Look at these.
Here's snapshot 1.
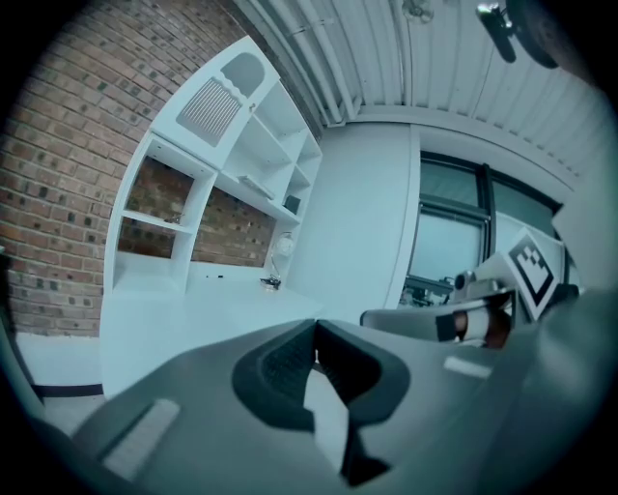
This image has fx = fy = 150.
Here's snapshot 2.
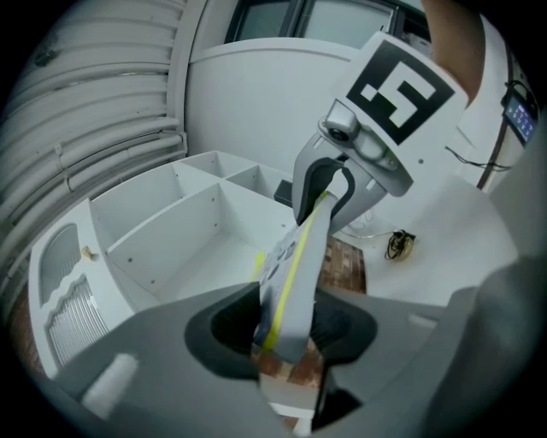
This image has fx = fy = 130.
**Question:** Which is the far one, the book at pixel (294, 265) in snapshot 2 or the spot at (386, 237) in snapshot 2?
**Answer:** The spot at (386, 237) in snapshot 2

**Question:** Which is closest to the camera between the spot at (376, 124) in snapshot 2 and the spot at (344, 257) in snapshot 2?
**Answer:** The spot at (376, 124) in snapshot 2

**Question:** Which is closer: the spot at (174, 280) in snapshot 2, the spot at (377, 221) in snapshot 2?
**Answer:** The spot at (174, 280) in snapshot 2

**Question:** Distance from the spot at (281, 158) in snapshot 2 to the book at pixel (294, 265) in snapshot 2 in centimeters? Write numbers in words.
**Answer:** Ninety-one centimetres

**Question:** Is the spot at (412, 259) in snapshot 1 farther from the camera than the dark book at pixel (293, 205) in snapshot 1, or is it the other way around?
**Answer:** The spot at (412, 259) in snapshot 1

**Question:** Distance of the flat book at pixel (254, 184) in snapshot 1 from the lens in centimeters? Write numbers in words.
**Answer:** Fifty-eight centimetres

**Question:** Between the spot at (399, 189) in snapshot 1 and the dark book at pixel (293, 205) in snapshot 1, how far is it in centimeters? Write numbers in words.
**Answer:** Ninety-five centimetres

